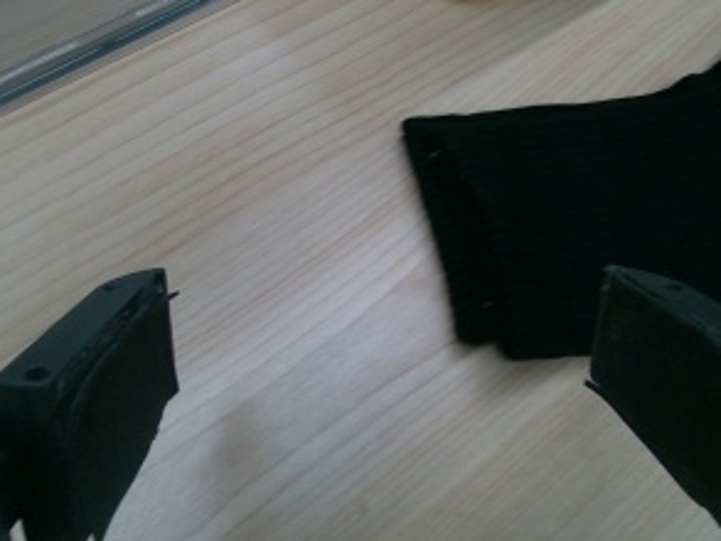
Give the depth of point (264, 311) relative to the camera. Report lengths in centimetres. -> roughly 14.6 centimetres
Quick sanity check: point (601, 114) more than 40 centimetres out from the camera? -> no
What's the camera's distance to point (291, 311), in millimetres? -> roughly 146 millimetres
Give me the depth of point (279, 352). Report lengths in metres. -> roughly 0.141 metres
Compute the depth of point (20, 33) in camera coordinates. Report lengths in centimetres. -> roughly 18.5 centimetres
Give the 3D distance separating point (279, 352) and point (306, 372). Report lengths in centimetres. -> roughly 0.9 centimetres
